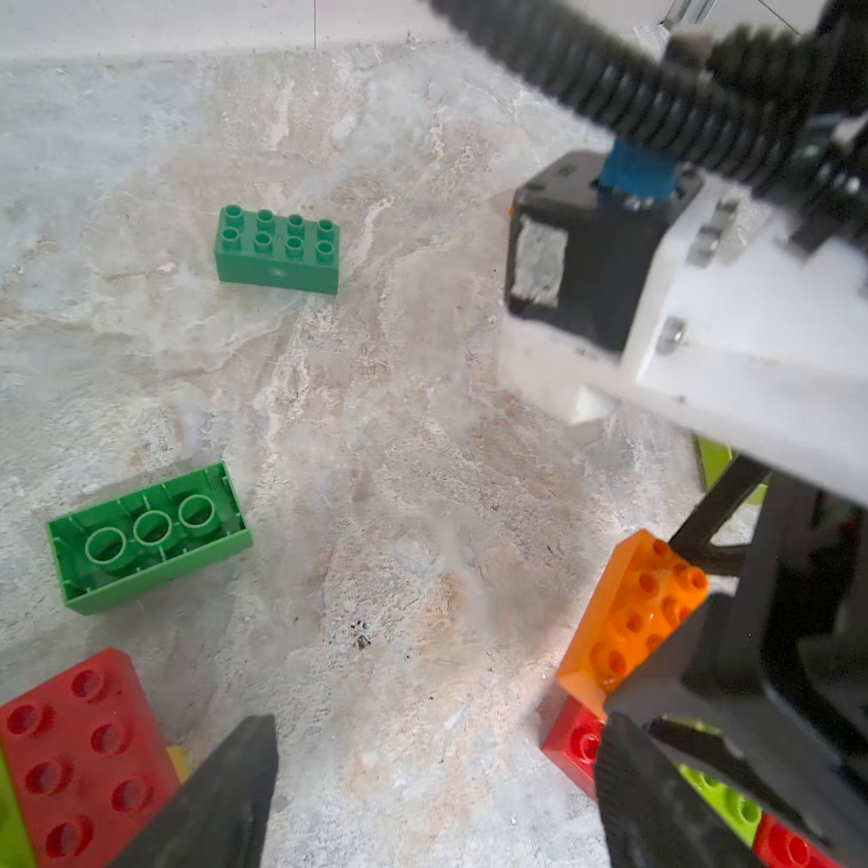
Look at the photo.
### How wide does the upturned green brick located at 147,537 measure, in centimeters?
Probably around 4 cm.

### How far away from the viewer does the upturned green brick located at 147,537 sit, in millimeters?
Around 187 mm.

